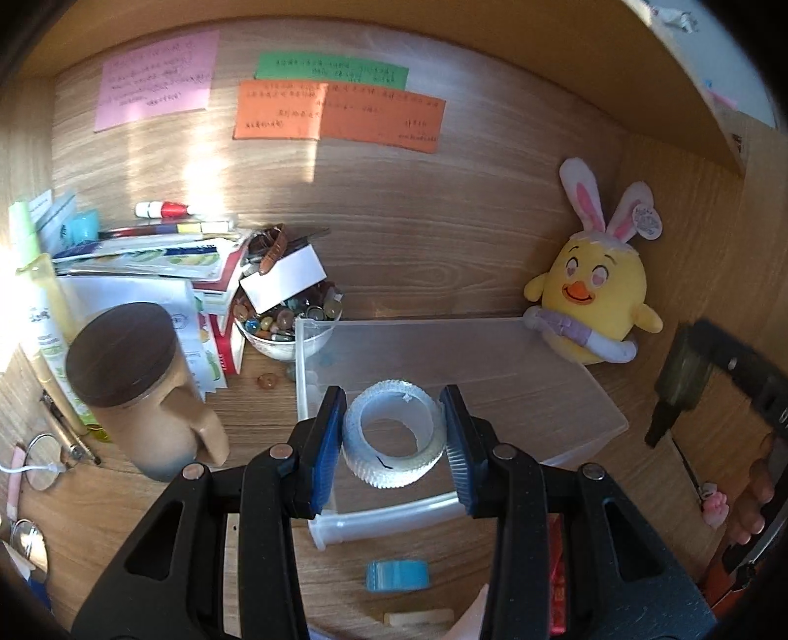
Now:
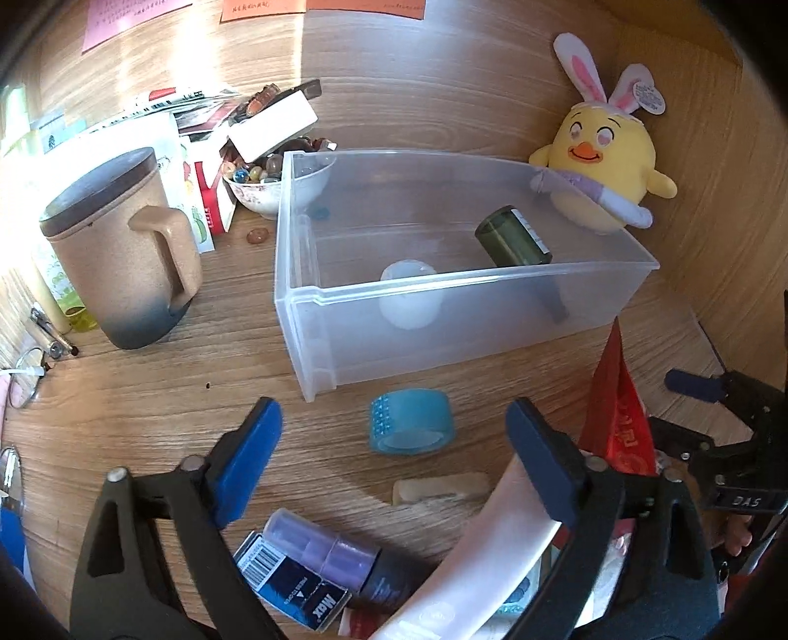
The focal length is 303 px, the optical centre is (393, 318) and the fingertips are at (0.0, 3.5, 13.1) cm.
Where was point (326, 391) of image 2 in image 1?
[334, 543]
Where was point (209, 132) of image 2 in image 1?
[223, 292]
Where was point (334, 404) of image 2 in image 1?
[341, 553]
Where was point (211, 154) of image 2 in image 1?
[224, 308]
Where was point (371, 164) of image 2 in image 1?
[375, 333]
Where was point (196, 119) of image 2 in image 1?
[210, 278]
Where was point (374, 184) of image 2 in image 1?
[377, 347]
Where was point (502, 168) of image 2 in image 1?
[497, 327]
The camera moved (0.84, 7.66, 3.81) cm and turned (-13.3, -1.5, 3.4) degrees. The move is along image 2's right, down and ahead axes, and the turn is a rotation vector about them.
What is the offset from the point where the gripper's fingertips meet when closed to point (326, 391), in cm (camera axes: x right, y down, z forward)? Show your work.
In image 1: (334, 543)
Lens distortion: too large to triangulate
Estimated depth ≈ 15.9 cm
Right of the camera ≈ -3.7 cm
Down from the camera ≈ 4.0 cm
Offset = (right, down, depth) − fingertips = (-3.7, 4.0, 15.9) − (0.0, 3.5, 13.1) = (-3.7, 0.5, 2.8) cm
If I closed now, would that point be between the fingertips? no
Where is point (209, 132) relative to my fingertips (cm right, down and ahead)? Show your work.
In image 1: (223, 292)
Lens distortion: too large to triangulate
Estimated depth ≈ 16.4 cm
Right of the camera ≈ -13.9 cm
Down from the camera ≈ -14.0 cm
Offset = (right, down, depth) − fingertips = (-13.9, -14.0, 16.4) − (0.0, 3.5, 13.1) = (-13.9, -17.5, 3.3) cm
If I closed now, would that point be between the fingertips? no
